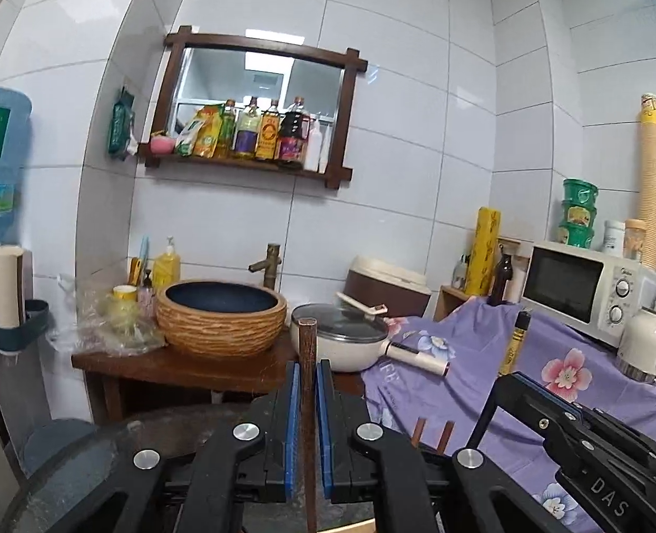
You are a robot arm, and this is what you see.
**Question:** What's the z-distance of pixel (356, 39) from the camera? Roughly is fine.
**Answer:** 109 cm

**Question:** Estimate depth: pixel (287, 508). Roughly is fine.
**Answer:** 37 cm

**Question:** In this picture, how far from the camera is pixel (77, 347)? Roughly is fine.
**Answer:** 63 cm

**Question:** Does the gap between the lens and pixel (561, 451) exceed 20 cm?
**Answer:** no

